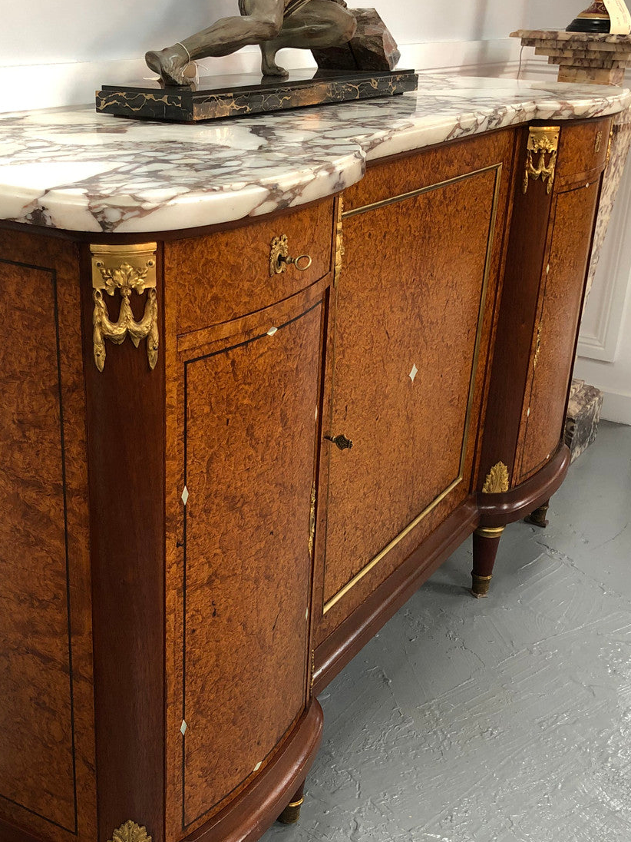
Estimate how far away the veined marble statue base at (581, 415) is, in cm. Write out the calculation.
Edge pixels: (583, 381), (572, 462)
Physical size ≈ 30.1 cm
Size in pixels = √((583 - 572)² + (462 - 381)²) = 82 px
Focal length ≈ 990 px
Depth = focal length · physical size / size in pixels = 990 · 30.1 / 82 = 363.4 cm
